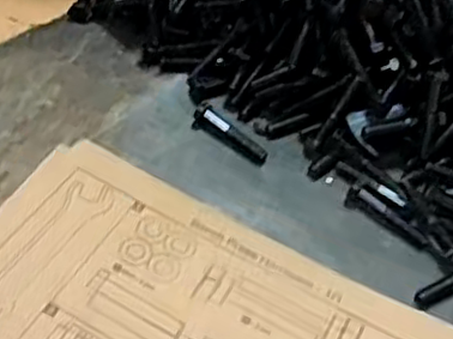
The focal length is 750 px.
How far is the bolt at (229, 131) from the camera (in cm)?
54.2
